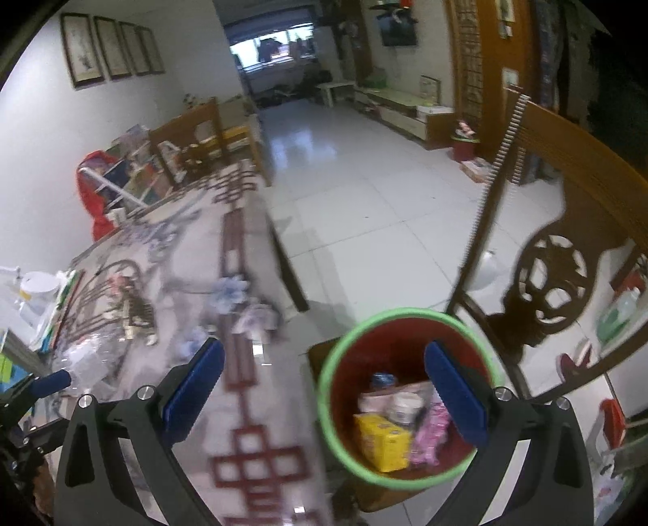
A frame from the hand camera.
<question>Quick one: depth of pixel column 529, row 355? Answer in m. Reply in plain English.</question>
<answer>I'd say 0.8 meters.</answer>
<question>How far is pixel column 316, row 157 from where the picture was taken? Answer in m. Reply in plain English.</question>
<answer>About 2.3 meters.</answer>
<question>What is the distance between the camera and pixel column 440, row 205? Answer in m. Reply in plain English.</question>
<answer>Around 1.5 meters.</answer>
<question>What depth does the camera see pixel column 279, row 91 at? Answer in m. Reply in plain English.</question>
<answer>Roughly 4.1 meters from the viewpoint.</answer>
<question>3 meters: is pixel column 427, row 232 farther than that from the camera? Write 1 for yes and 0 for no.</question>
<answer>0</answer>
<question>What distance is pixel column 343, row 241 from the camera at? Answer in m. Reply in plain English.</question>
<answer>Roughly 1.4 meters from the viewpoint.</answer>
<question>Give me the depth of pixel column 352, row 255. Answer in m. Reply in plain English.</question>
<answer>The depth is 1.3 meters.</answer>
